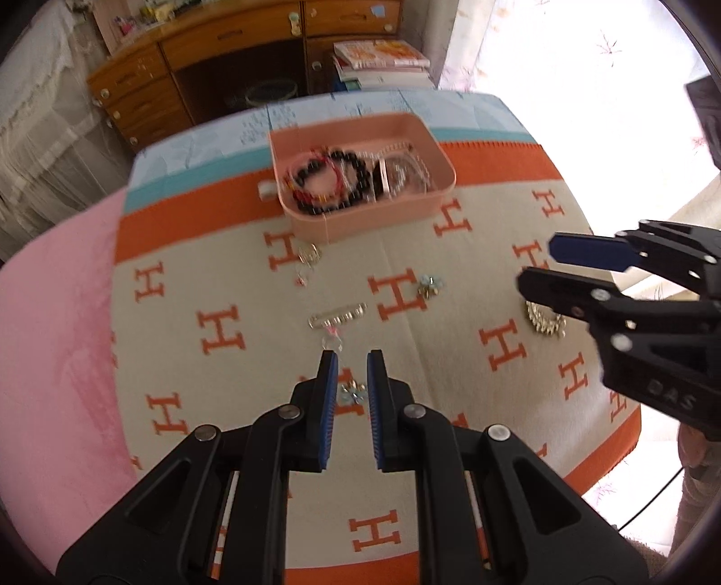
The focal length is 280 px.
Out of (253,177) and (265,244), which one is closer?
(265,244)

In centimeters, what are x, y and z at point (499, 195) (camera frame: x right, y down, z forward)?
(18.6, -11.3, 30.8)

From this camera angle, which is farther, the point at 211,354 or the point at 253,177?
the point at 253,177

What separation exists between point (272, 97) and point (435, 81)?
0.701 metres

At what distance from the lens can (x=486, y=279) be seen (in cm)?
26.9

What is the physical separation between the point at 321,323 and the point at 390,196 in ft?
0.501

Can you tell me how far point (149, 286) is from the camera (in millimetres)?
255

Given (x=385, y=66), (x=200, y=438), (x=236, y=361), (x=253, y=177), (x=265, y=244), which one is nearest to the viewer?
(x=200, y=438)

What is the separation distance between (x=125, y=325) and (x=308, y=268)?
23.1 cm

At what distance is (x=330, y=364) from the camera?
10.6cm

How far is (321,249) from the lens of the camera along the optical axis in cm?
27.4

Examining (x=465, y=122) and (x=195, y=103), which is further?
(x=195, y=103)

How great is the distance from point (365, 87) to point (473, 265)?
0.657 meters

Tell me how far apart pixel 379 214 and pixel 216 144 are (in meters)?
0.269

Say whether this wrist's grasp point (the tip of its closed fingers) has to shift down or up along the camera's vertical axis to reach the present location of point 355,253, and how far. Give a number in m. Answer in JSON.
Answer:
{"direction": "up", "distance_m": 0.064}

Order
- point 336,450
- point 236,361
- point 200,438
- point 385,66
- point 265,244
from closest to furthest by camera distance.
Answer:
1. point 200,438
2. point 336,450
3. point 236,361
4. point 265,244
5. point 385,66

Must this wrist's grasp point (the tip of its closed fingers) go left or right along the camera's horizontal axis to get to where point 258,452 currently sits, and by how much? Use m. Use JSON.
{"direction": "left", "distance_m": 0.024}

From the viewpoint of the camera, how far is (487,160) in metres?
0.328

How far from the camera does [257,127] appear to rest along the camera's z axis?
0.339 meters

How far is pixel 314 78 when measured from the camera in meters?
0.847

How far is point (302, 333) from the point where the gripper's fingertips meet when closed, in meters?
0.126

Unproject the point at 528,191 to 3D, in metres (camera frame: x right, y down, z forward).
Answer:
(0.243, -0.126, 0.315)

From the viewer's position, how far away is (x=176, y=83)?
26.31 inches

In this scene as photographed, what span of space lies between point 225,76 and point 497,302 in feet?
4.568

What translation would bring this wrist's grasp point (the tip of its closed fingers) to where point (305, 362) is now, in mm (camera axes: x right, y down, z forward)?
(-43, 37, 108)

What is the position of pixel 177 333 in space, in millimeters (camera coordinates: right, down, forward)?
(-181, 52, 241)

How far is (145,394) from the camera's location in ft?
0.709
